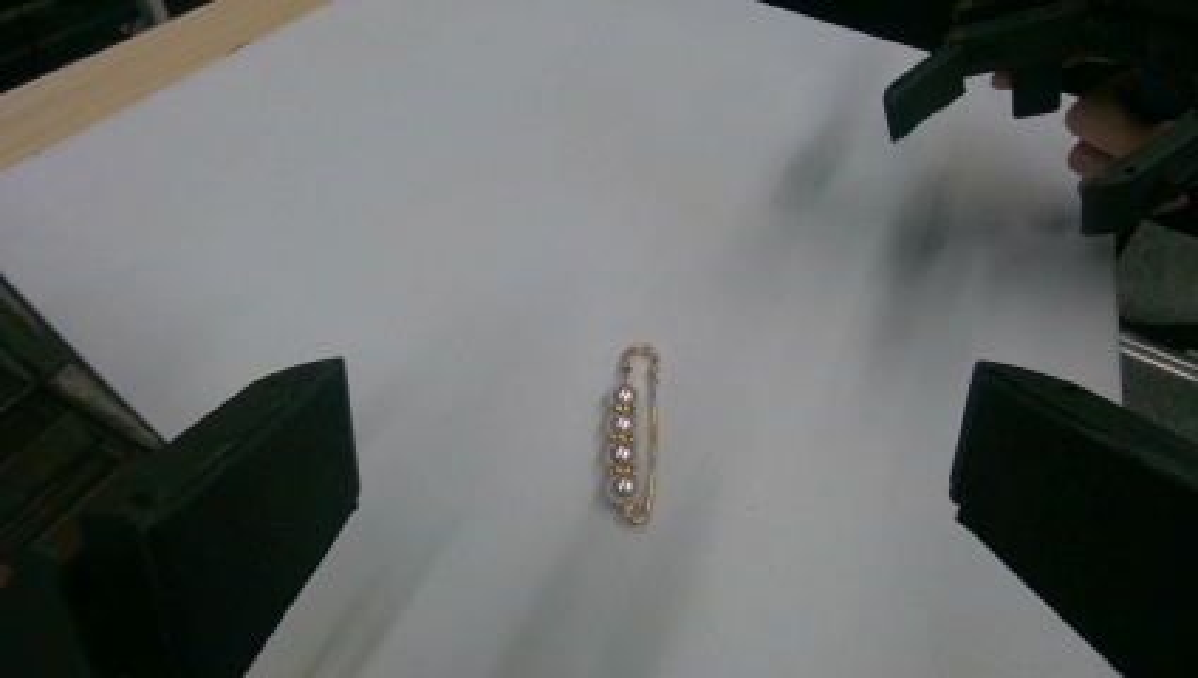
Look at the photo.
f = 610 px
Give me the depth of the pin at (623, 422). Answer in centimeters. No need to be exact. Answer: It's 23 centimeters away.
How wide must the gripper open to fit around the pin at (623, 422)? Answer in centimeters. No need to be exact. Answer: 2 centimeters wide.
